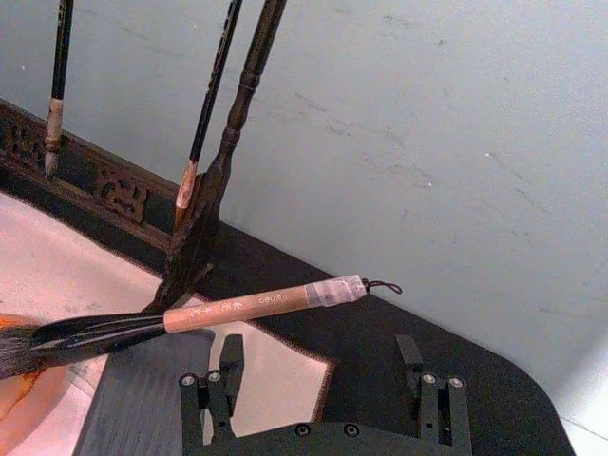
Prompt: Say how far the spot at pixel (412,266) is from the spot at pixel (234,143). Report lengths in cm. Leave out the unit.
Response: 27.6

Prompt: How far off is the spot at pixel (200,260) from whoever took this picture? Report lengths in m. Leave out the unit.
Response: 0.328

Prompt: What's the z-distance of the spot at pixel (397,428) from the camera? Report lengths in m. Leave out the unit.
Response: 0.302

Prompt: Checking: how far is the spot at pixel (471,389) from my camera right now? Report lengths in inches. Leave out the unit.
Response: 14.7

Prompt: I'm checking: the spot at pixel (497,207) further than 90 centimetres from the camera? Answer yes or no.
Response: No

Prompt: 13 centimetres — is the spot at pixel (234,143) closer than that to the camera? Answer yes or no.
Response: No

